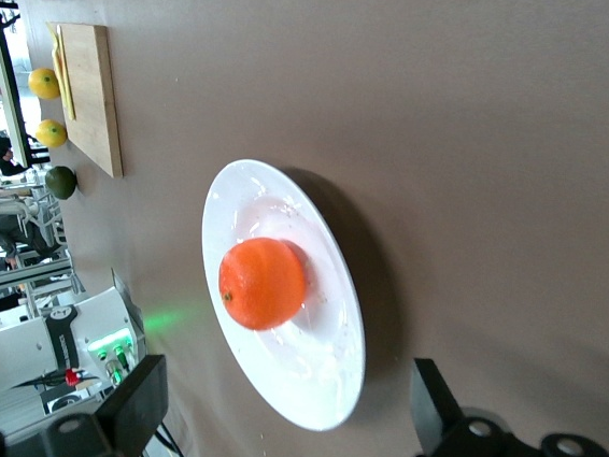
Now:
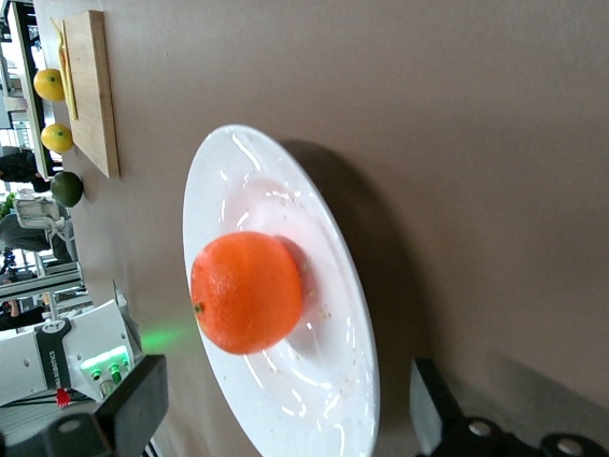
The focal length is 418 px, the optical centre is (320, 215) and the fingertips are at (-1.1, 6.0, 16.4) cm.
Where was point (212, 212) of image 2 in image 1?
[227, 220]
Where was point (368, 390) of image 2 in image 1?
[357, 354]
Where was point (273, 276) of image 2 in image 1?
[284, 272]
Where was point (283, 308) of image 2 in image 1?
[292, 295]
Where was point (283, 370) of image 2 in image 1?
[288, 342]
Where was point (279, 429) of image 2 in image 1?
[286, 386]
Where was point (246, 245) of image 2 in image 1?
[263, 249]
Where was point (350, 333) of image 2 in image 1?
[342, 313]
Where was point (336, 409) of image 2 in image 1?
[331, 369]
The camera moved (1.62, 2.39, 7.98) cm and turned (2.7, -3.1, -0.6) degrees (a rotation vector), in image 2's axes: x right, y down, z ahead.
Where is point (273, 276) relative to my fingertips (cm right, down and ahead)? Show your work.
Match in image 1: (284, 272)
Lens distortion: small
Corrected for the turn = (284, 272) rotated by (-2.7, 3.1, 0.6) degrees = (306, 292)
Disparity in x = 306 - 273 = 33 px
Pixels from centre = 306 - 320 = -14 px
Depth = (focal length * move right - pixels from centre * move ahead) / disparity = (418 * 1.62 - (-14) * 7.98) / 33 = (677.16 - (-111.72)) / 33 = 788.88 / 33 = 23.9 cm
Right of the camera = (x - centre x) * depth / focal length = (273 - 320) * 23.9 / 418 = -2.7 cm
Down from the camera = (y - centre y) * depth / focal length = (276 - 215) * 23.9 / 418 = 3.5 cm
From the fingertips = (right, down, depth) - fingertips = (-2.7, 3.5, 23.9) - (-1.1, 6.0, 16.4) = (-1.6, -2.5, 7.5) cm
Would the fingertips close on that exact spot? no
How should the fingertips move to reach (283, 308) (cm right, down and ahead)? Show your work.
Match in image 1: (292, 295)
Lens distortion: small
Corrected for the turn = (292, 295) rotated by (-2.7, 3.1, 0.6) degrees = (314, 315)
Disparity in x = 314 - 283 = 31 px
Pixels from centre = 314 - 320 = -6 px
Depth = (focal length * move right - pixels from centre * move ahead) / disparity = (418 * 1.62 - (-6) * 7.98) / 31 = (677.16 - (-47.88)) / 31 = 725.04 / 31 = 23.4 cm
Right of the camera = (x - centre x) * depth / focal length = (283 - 320) * 23.4 / 418 = -2.1 cm
Down from the camera = (y - centre y) * depth / focal length = (308 - 215) * 23.4 / 418 = 5.2 cm
From the fingertips = (right, down, depth) - fingertips = (-2.1, 5.2, 23.4) - (-1.1, 6.0, 16.4) = (-1.0, -0.8, 7.0) cm
Would the fingertips close on that exact spot? no
